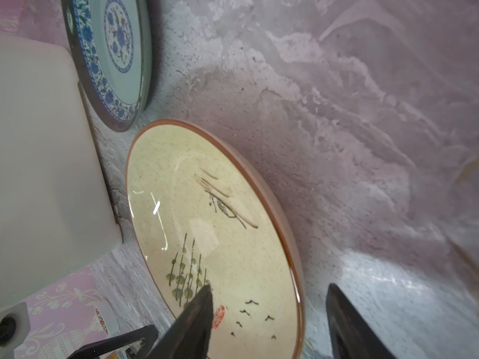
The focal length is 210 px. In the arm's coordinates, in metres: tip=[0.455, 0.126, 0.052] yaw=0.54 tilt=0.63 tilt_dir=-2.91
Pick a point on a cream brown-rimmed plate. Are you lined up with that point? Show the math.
Cream brown-rimmed plate: at (214, 235)
Spot straight below the gripper: (305, 253)
Offset right in the picture ≈ -0.080 m
Offset up in the picture ≈ -0.014 m, ignoring height (the point only appears above the landing spot because of the viewpoint)
Picture right, in the arm's axes = (cos(yaw), sin(yaw)) = (cos(0.54), sin(0.54)) = (0.858, 0.514)
Picture up, in the arm's axes = (-sin(yaw), cos(yaw)) = (-0.514, 0.858)
Move = offset right × picture right + offset up × picture up = -0.080 × (0.858, 0.514) + (-0.014) × (-0.514, 0.858) = (-0.061, -0.053) m
New position = tip + move = (0.455, 0.126) + (-0.061, -0.053) = (0.394, 0.073) m
Distance to move = √((-0.061)² + (-0.053)²) = 0.081 m
Lined up (within 0.02 m)? 0.081 ≥ 0.02, so no
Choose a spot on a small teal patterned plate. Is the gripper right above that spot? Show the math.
Small teal patterned plate: at (108, 27)
Spot straight below the gripper: (305, 253)
Offset right in the picture ≈ -0.212 m
Offset up in the picture ≈ 0.149 m
Picture right, in the arm's axes = (cos(yaw), sin(yaw)) = (cos(0.54), sin(0.54)) = (0.858, 0.514)
Picture up, in the arm's axes = (-sin(yaw), cos(yaw)) = (-0.514, 0.858)
Move = offset right × picture right + offset up × picture up = -0.212 × (0.858, 0.514) + 0.149 × (-0.514, 0.858) = (-0.258, 0.019) m
New position = tip + move = (0.455, 0.126) + (-0.258, 0.019) = (0.197, 0.145) m
Distance to move = √((-0.258)² + 0.019²) = 0.259 m
Lined up (within 0.02 m)? 0.259 ≥ 0.02, so no
